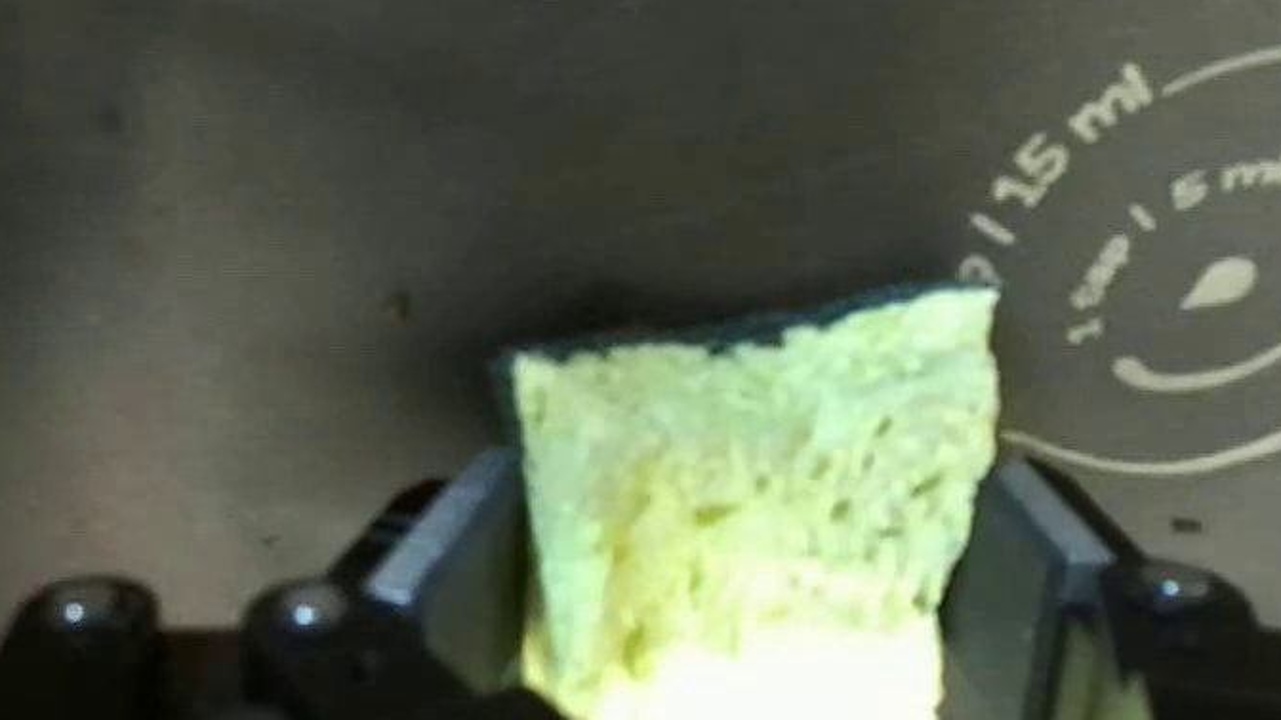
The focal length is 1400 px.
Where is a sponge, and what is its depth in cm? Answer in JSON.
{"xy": [757, 541], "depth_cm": 14.8}
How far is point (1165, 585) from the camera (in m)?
0.121
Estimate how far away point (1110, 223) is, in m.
0.153
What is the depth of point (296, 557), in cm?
17.7
